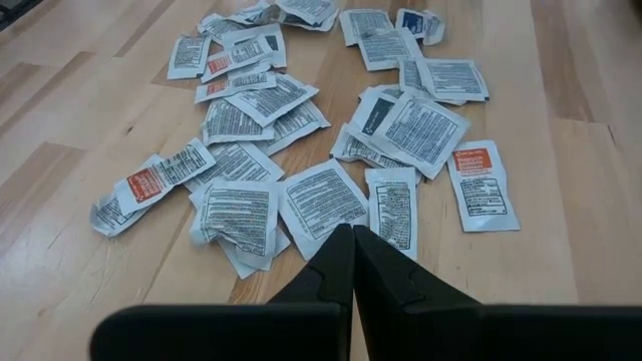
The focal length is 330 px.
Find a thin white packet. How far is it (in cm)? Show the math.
Location: (322, 199)
Opposite edges: (287, 225), (354, 184)
Span in the image = sqrt((354 - 287)^2 + (225 - 184)^2) = 79 px
Actual span: about 4.9 cm
Depth = focal length * actual span / span in the image = 330 * 4.9 / 79 = 20.5 cm
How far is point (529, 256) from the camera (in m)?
0.176
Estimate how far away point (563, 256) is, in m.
0.175
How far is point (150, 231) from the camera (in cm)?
19.1
